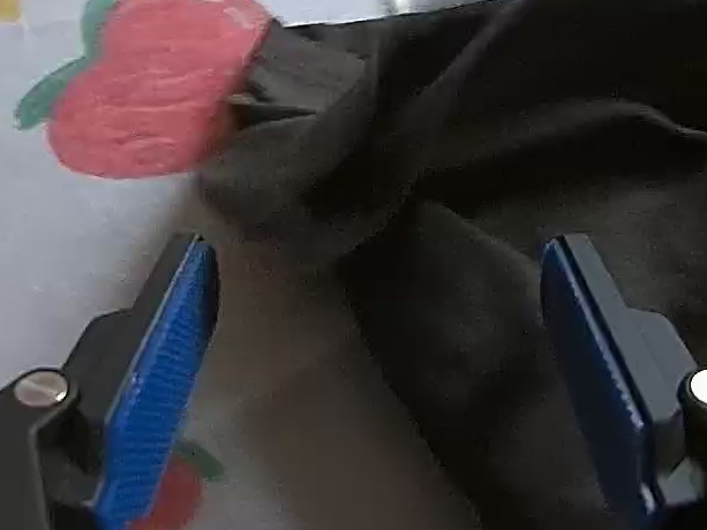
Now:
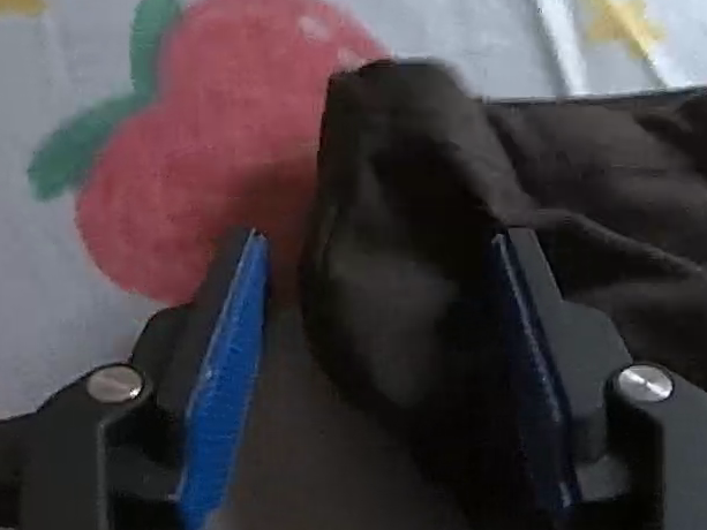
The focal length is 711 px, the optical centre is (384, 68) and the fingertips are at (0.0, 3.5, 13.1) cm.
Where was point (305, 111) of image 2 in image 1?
[204, 48]
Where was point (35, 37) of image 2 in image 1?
[15, 34]
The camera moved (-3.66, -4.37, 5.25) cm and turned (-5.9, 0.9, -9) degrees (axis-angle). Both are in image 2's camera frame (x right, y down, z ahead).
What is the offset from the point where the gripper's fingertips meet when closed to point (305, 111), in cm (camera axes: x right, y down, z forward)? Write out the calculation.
Same point in image 1: (204, 48)
Lens distortion: small
With the camera's turn undone = (204, 48) rotated by (5.9, -0.9, 9) degrees = (201, -55)
Parallax in y = -55 - 111 = -166 px
Pixels from centre = -55 - 68 = -123 px
Depth = (focal length * move down - pixels from centre * move ahead) / parallax = (711 * (-4.37) - (-123) * 5.25) / (-166) = (-3107.07 - (-645.75)) / (-166) = -2461.32 / (-166) = 14.8 cm
Right of the camera = (x - centre x) * depth / focal length = (305 - 384) * 14.8 / 711 = -1.6 cm
Down from the camera = (y - centre y) * depth / focal length = (111 - 68) * 14.8 / 711 = 0.9 cm
From the fingertips = (right, down, depth) - fingertips = (-1.6, 0.9, 14.8) - (0.0, 3.5, 13.1) = (-1.6, -2.6, 1.7) cm
Between the fingers? no
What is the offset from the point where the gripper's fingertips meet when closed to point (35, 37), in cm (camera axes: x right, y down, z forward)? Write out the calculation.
Same point in image 1: (15, 34)
Lens distortion: too large to triangulate
Estimated depth ≈ 15.1 cm
Right of the camera ≈ -8.1 cm
Down from the camera ≈ -0.7 cm
From the fingertips = (right, down, depth) - fingertips = (-8.1, -0.7, 15.1) - (0.0, 3.5, 13.1) = (-8.1, -4.2, 2.0) cm
Between the fingers? no
